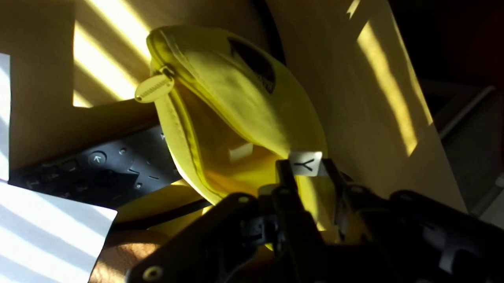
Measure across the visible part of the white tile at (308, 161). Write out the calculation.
Physical size ≈ 1.5 cm
Endpoints: (308, 151), (308, 176)
Size in the image = 176 − 151 = 25 px
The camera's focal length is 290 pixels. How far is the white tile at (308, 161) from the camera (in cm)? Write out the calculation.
Depth = focal length × physical size / size in the image = 290 × 1.5 / 25 = 17.4 cm
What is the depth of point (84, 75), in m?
0.173
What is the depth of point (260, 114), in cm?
16.2
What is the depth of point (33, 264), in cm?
16.6
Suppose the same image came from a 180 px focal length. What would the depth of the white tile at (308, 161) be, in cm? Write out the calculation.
Depth = focal length × physical size / size in the image = 180 × 1.5 / 25 = 10.8 cm
